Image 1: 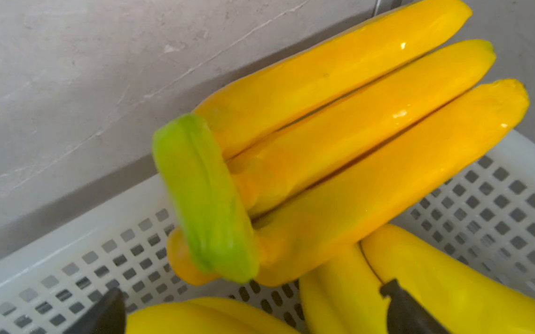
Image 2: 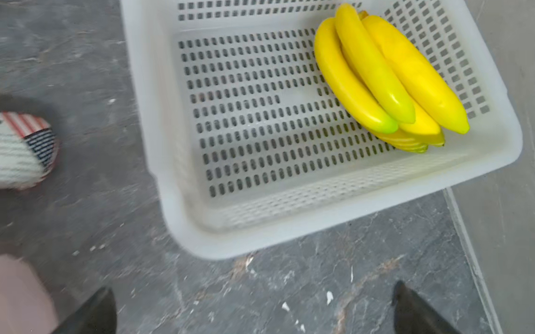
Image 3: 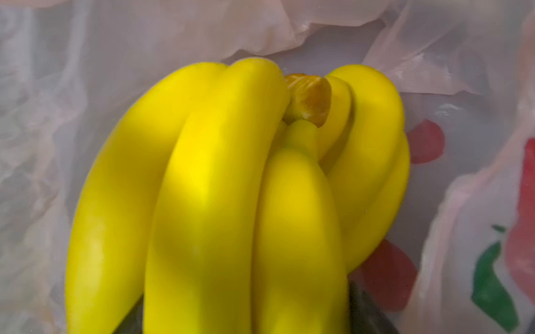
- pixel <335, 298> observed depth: 3.2 in
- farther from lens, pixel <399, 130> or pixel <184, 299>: pixel <399, 130>
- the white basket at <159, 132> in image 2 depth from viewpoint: 8.5 in
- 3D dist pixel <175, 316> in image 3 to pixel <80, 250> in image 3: 1.5 in
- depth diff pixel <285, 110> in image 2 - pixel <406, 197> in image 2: 3.5 in
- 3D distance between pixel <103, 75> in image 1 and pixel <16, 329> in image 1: 5.3 in
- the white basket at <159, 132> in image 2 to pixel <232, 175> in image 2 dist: 4.7 in
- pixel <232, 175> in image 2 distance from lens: 12.8 in
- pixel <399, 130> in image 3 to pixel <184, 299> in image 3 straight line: 5.7 in
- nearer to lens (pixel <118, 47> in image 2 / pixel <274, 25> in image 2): pixel <118, 47> in image 2
